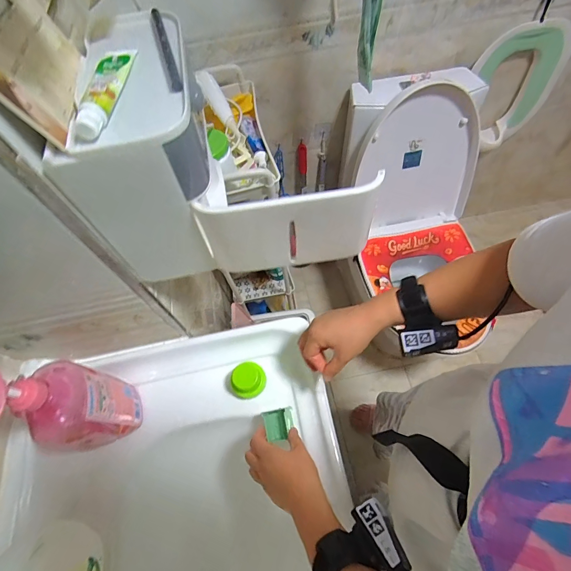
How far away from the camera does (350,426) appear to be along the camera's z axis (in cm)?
122.5

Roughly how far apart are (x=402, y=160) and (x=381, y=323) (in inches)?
27.48

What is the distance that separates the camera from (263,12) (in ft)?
2.462

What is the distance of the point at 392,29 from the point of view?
2.676ft

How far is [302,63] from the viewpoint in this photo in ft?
2.774

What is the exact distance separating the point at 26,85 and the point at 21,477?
51.7 cm

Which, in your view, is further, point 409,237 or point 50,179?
point 409,237

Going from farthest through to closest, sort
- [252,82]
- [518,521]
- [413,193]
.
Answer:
[413,193]
[252,82]
[518,521]

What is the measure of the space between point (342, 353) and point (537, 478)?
0.264 m

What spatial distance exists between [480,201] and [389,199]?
0.765m

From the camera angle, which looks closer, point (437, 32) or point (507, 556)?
point (507, 556)

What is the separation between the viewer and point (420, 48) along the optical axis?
2.880 ft

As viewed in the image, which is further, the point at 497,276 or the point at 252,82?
the point at 252,82

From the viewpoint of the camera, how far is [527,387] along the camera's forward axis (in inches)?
9.75

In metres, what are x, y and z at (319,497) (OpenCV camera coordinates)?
(0.041, 0.256, 0.404)

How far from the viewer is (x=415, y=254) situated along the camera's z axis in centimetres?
108.8

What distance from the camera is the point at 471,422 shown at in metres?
0.330

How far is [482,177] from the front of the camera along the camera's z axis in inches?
54.28

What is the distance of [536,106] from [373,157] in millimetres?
621

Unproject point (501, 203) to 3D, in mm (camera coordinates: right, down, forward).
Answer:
(1035, -393, 1600)

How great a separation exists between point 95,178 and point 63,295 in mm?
204

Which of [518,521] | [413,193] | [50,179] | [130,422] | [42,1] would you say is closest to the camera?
[518,521]

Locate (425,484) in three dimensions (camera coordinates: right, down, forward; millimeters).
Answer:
(145, 207, 347)
